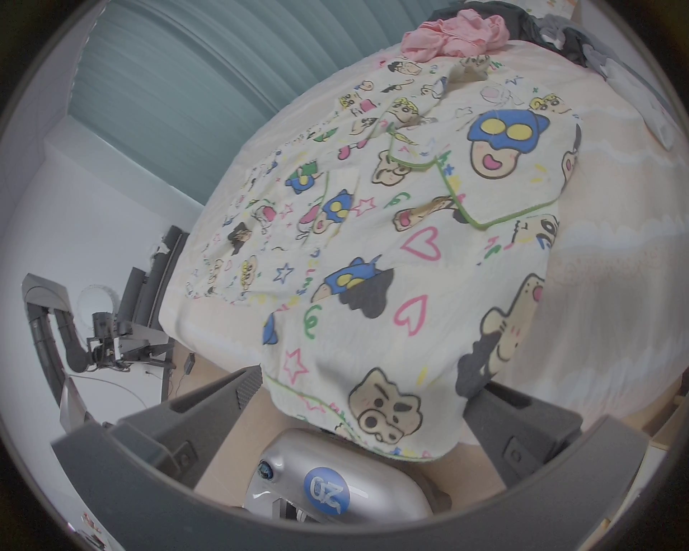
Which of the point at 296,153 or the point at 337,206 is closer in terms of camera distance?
the point at 337,206

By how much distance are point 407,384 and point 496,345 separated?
4.6 centimetres

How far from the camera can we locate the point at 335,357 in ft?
0.36

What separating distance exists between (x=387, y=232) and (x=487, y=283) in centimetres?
7.1

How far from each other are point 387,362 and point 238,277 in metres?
0.23

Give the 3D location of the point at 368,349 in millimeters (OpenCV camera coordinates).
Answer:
(14, 41, 99)

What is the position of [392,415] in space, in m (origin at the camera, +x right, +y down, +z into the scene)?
(0.026, 0.075, 0.083)

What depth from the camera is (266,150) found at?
0.52 m

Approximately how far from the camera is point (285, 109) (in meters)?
0.89

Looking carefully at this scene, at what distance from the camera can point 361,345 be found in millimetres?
103

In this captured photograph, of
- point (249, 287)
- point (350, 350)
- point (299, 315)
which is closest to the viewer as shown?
point (350, 350)

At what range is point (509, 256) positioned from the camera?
0.224 ft

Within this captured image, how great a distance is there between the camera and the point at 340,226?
155 mm

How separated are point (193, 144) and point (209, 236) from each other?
5.555 feet

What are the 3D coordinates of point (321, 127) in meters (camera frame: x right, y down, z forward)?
(-0.040, -0.263, 0.277)

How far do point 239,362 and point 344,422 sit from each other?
146 millimetres

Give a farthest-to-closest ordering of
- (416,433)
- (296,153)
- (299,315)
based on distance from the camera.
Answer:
(296,153) > (299,315) > (416,433)

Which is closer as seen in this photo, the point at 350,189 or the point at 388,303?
the point at 388,303

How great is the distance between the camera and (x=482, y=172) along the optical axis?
0.08 meters

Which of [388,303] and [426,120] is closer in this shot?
[388,303]

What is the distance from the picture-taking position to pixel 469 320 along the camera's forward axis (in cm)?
7.3

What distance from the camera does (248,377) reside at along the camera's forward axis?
3.02 inches

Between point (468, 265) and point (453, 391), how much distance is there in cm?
6.0
